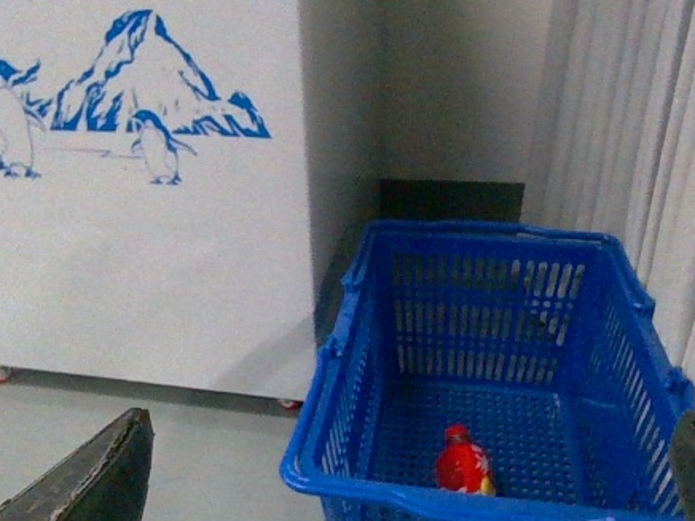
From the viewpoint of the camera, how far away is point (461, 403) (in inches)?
33.96

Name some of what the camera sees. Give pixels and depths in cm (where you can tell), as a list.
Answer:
- drink [464, 470]: 72.0 cm
- latticed blue basket [480, 512]

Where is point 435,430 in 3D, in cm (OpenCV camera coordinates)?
(11.6, 22.4, 82.1)

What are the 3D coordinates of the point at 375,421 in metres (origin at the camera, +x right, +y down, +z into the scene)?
(0.036, 0.205, 0.798)

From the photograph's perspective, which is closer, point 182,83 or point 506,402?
point 182,83

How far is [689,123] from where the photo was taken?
549 millimetres

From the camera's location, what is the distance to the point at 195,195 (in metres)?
0.687

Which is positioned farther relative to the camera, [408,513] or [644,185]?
[644,185]

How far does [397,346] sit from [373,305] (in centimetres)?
13.2

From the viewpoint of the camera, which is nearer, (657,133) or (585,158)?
(657,133)

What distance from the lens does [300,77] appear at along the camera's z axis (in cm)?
61.6

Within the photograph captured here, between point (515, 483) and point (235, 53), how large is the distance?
578mm

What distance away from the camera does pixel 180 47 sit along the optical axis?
608 millimetres

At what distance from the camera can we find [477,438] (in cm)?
80.9

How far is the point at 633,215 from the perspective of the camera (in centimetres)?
70.9

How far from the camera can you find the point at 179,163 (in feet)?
2.194

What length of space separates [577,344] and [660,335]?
0.217m

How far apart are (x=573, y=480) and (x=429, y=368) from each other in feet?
0.804
